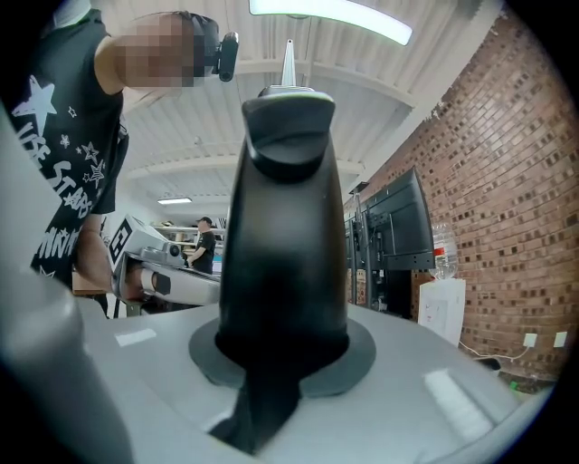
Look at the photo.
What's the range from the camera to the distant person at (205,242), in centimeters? Around 161.7 centimeters
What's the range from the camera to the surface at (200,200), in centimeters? Around 302.3 centimeters
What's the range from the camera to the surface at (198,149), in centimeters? Around 171.2 centimeters
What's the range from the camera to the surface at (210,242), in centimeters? Around 164.8 centimeters
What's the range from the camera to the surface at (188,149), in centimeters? Around 165.7 centimeters
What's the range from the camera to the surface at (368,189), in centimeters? Around 188.0 centimeters
